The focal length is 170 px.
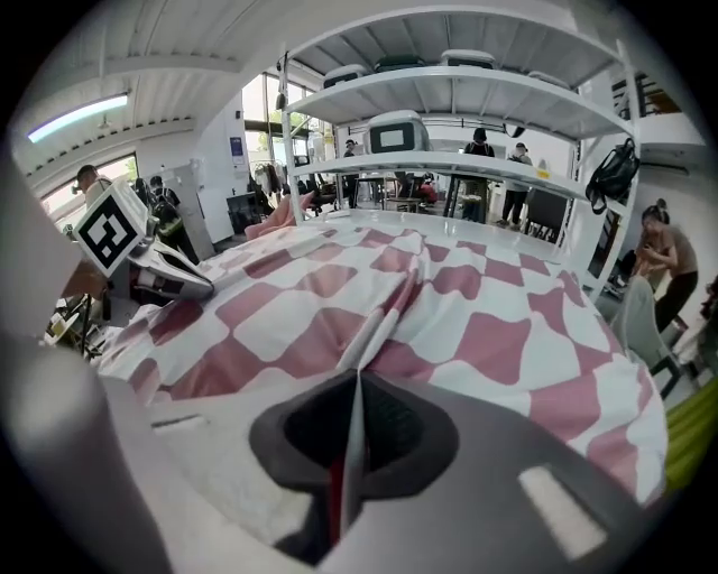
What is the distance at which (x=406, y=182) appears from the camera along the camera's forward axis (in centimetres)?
263.0

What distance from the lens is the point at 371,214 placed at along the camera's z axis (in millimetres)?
1254

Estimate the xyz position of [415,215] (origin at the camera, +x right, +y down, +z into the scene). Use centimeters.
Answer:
(43.6, -55.2, 122.5)

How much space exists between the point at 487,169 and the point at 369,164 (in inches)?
23.56

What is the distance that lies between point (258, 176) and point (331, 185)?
2533 millimetres

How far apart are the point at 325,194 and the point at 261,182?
2384 millimetres

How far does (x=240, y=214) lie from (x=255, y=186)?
2.923 ft

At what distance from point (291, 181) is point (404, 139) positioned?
75.6cm

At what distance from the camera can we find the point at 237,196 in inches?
118.15

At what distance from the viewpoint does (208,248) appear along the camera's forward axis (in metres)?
2.67

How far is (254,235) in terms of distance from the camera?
5.597ft

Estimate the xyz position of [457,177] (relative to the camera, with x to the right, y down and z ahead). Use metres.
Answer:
(0.958, -1.072, 1.358)

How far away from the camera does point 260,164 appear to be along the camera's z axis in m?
3.48

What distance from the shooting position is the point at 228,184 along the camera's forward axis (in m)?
2.86

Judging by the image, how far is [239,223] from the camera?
322.5 centimetres

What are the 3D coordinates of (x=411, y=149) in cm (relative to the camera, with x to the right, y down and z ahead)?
(26.0, -69.2, 69.7)

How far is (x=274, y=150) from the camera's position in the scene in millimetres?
3655

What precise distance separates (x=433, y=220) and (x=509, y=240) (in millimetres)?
528
